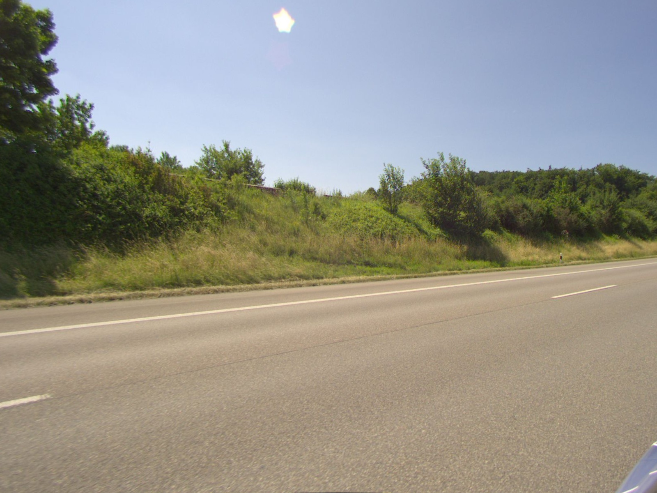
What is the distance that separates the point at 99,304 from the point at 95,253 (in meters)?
5.67

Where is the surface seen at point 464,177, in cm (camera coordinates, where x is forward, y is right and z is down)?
(3132, 1058, -512)

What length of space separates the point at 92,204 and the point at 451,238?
75.4 feet

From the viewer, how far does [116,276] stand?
13.4 metres

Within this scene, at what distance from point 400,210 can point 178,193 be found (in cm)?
1744

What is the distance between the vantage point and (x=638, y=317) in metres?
8.19

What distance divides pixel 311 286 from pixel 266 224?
738 centimetres

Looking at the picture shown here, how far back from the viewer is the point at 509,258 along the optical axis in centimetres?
3139

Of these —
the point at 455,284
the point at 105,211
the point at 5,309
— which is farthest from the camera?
the point at 105,211

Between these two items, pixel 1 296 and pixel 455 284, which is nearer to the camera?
pixel 1 296

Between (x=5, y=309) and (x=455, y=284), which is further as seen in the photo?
(x=455, y=284)

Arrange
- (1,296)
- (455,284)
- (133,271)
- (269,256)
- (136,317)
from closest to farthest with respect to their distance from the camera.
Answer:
(136,317)
(1,296)
(133,271)
(455,284)
(269,256)

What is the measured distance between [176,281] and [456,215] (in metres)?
22.5

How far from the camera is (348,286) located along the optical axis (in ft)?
47.9

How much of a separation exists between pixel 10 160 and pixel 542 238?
40.6m

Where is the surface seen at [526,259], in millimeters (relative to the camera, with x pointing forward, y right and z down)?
(31634, 15574, 1002)

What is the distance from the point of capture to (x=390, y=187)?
29.5m

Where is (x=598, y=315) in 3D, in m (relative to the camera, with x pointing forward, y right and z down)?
(8.55, 5.77, 1.42)

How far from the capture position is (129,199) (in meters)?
16.7

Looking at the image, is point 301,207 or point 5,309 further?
point 301,207

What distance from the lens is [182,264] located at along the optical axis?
1514cm

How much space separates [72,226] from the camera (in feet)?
49.8

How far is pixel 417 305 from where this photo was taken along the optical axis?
9946 millimetres
